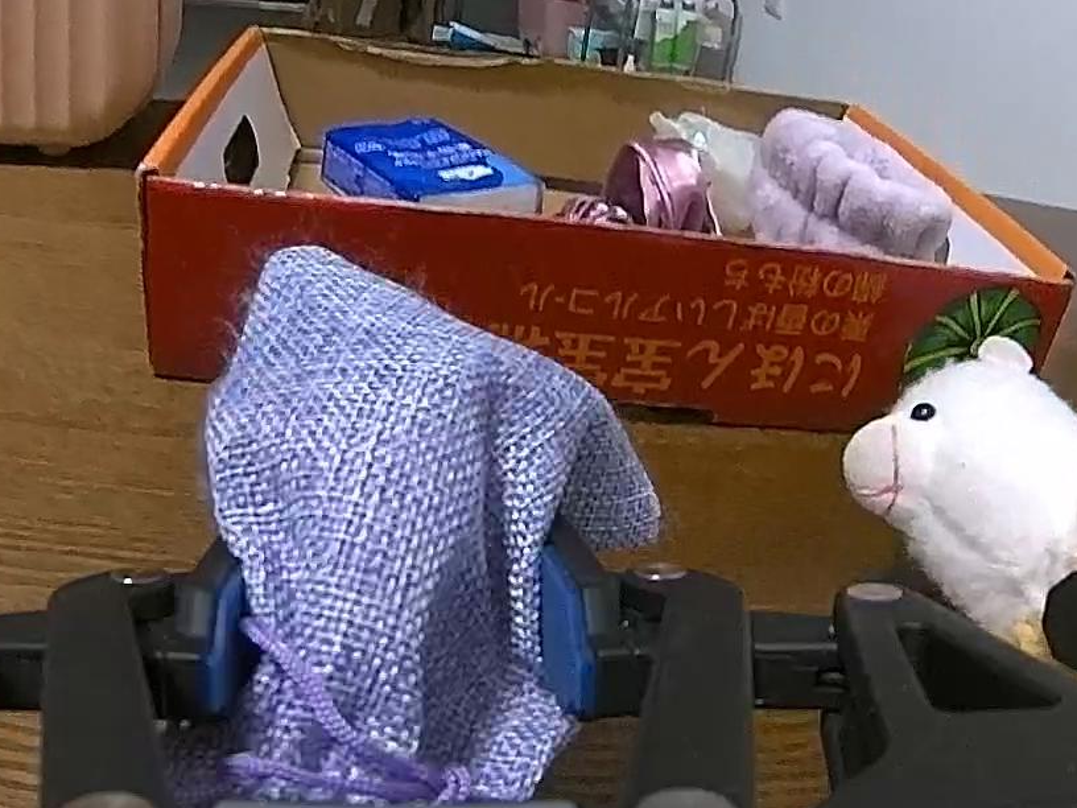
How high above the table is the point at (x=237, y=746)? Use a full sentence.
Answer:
Relative to the table, the height of the point at (x=237, y=746) is 82 millimetres.
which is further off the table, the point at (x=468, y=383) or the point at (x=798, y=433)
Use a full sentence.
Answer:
The one that's higher is the point at (x=468, y=383).
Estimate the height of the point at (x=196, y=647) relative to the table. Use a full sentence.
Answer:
Measured up from the table, the point at (x=196, y=647) is at 100 millimetres.
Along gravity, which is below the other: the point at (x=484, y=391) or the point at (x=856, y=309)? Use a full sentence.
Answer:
The one that's lower is the point at (x=856, y=309).
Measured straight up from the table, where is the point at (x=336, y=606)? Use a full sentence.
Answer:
Relative to the table, the height of the point at (x=336, y=606) is 95 millimetres.
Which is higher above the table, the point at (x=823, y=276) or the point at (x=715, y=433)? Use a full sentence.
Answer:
The one that's higher is the point at (x=823, y=276).
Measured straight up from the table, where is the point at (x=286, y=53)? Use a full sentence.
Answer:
The point at (x=286, y=53) is 59 millimetres above the table.
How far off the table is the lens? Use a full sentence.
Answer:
The camera is 181 millimetres above the table.
